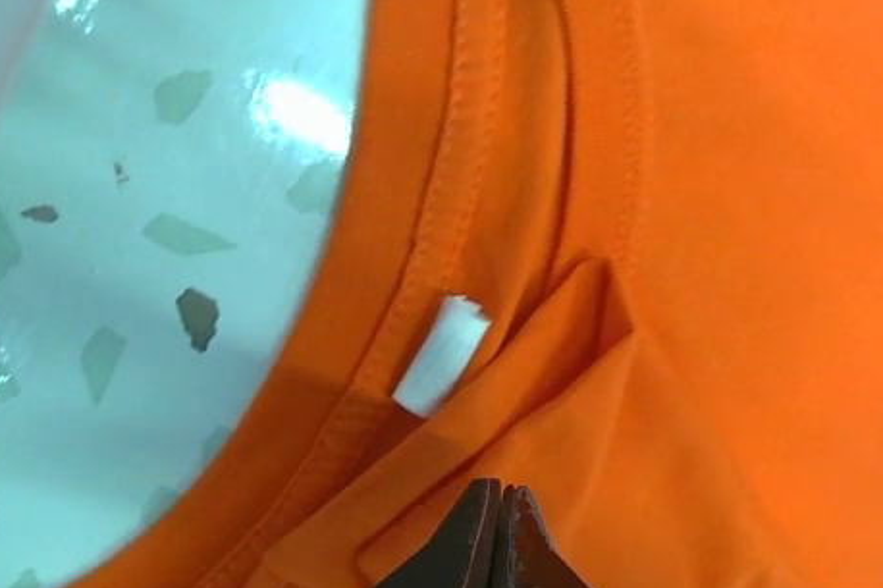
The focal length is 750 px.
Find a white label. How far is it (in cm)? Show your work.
Location: (459, 328)
Edge pixels: (413, 411), (472, 303)
Size in the image = sqrt((472 - 413)^2 + (411 - 303)^2) = 123 px
Actual size: about 2.6 cm
Depth = focal length * actual size / size in the image = 750 * 2.6 / 123 = 15.9 cm
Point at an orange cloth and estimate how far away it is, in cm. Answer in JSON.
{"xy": [781, 178], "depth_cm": 19.5}
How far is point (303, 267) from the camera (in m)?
0.151
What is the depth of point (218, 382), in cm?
15.1
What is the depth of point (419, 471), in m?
0.161
